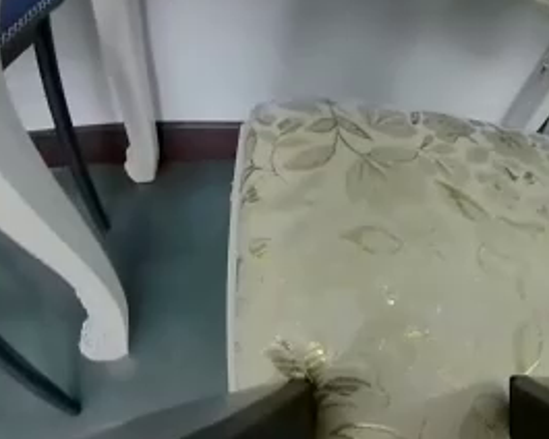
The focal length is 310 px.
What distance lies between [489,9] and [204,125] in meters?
0.66

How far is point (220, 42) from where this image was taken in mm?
576

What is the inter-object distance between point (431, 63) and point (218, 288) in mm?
638

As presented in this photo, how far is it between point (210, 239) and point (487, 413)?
60.3 cm

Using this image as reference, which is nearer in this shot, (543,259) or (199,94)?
(543,259)

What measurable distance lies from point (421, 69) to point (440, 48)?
6.2 cm

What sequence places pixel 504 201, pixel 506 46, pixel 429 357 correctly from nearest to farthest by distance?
pixel 429 357, pixel 504 201, pixel 506 46

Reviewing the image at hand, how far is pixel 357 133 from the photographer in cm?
13.3

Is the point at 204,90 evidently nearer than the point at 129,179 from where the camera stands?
Yes

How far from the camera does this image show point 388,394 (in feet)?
0.27

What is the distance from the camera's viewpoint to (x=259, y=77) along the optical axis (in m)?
0.63

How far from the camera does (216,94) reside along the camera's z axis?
0.66 metres

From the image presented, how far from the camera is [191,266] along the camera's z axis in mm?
608

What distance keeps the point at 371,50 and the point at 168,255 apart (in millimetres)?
560

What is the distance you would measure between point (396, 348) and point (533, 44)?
847 millimetres

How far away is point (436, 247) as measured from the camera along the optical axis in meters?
0.10

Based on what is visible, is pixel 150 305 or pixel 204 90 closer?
pixel 150 305

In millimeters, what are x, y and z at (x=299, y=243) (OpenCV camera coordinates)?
(8, 8, 113)

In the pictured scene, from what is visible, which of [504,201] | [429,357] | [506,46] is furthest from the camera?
[506,46]

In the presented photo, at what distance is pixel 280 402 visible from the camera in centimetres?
7.4

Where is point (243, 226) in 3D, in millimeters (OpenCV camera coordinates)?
(-12, 3, 124)

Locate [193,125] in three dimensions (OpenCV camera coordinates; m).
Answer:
(-0.179, -0.200, 0.709)

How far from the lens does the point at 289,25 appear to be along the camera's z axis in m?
0.55
